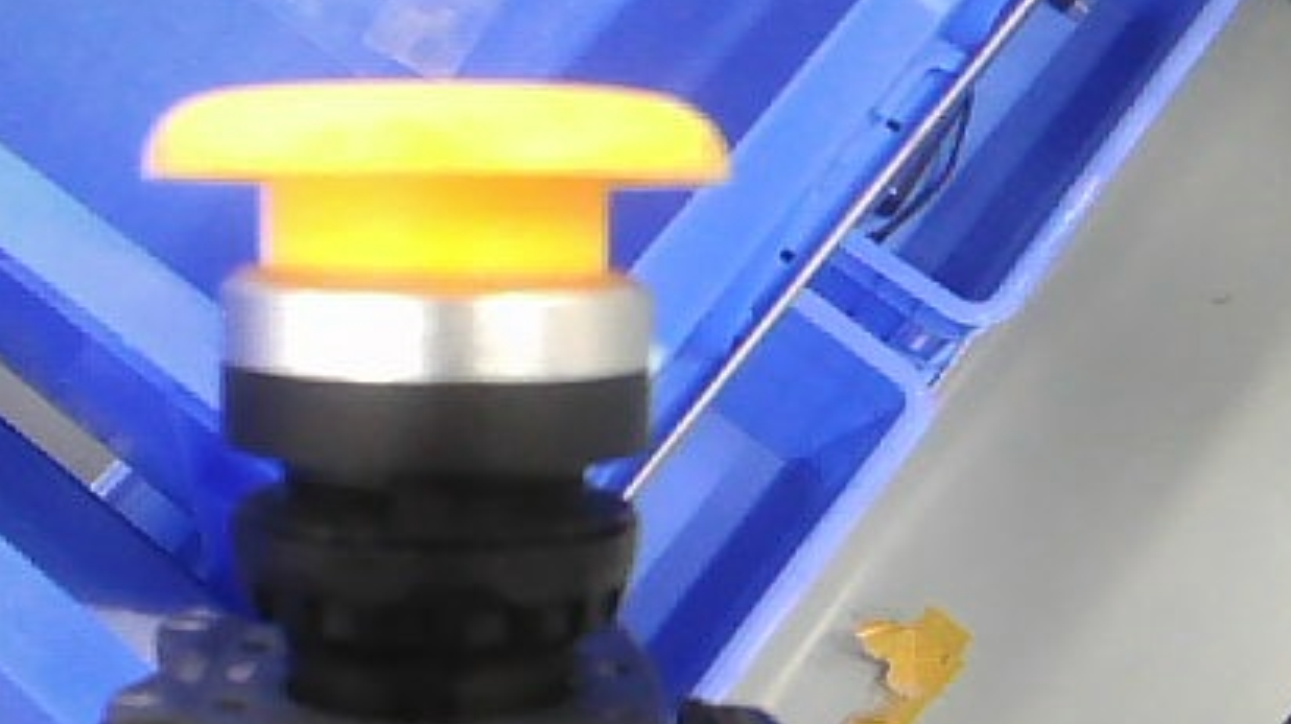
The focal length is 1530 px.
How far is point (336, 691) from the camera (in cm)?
10.3
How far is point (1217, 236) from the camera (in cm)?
103.6
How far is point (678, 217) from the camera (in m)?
0.268
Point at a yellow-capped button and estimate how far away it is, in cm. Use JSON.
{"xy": [474, 186], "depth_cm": 9.8}
